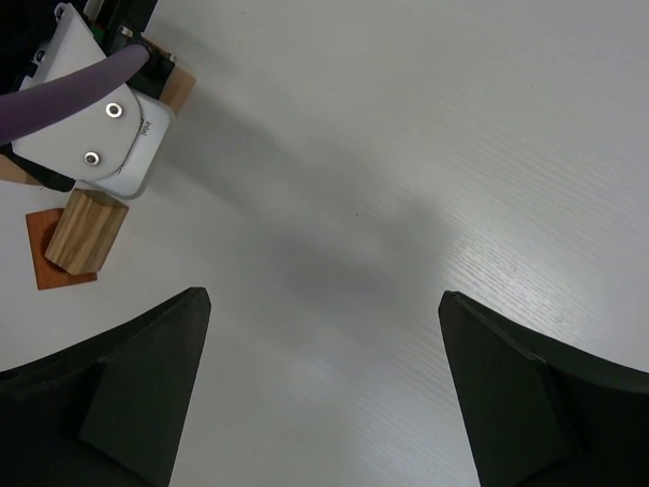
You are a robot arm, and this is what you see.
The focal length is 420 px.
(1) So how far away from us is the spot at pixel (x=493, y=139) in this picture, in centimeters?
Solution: 28.2
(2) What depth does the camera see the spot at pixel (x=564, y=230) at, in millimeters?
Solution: 276
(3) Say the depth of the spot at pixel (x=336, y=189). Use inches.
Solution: 11.9
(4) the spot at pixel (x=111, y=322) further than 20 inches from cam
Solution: no
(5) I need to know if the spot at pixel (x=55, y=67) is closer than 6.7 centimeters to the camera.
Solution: no
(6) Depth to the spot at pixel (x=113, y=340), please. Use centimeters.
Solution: 9.8
